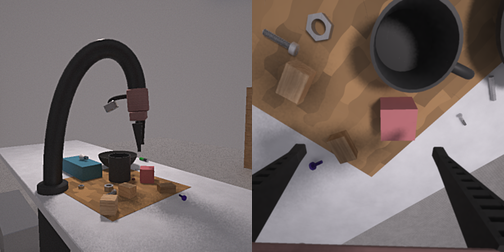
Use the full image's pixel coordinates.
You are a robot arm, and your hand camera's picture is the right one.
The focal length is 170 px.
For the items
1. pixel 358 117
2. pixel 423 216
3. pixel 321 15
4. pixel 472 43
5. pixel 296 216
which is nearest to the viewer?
pixel 321 15

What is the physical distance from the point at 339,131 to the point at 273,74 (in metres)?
0.12

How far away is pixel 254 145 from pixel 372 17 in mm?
273

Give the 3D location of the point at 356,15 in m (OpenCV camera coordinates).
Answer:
(-0.025, -0.127, 0.195)

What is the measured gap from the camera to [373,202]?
35.6cm

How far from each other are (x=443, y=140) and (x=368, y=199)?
0.639 feet

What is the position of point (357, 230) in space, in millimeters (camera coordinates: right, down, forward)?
(-50, 249, 406)

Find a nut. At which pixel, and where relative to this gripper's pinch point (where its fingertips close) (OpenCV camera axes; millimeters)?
(312, 27), offset (-67, -132, 49)

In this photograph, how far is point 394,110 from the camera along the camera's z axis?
0.20 m

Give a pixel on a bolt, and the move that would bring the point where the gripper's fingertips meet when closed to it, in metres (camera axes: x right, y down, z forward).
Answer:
(291, 47), offset (-0.093, -0.112, 0.055)

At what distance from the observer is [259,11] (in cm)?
19.4

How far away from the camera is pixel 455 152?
0.956 feet

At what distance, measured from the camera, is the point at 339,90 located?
23.8cm

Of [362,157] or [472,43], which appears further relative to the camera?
[362,157]

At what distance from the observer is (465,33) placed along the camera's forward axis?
0.20m

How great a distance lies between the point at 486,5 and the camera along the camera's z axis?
19.0cm

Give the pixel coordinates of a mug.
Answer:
[417, 44]

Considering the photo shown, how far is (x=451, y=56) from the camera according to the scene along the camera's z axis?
14.5cm

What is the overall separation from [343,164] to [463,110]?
0.712ft

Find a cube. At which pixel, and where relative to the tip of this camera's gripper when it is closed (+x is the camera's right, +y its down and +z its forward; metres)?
(398, 119), offset (0.033, -0.029, 0.066)

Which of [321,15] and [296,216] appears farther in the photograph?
[296,216]

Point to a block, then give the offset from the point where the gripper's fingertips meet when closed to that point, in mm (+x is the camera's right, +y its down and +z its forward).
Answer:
[342, 147], offset (-47, 12, 118)
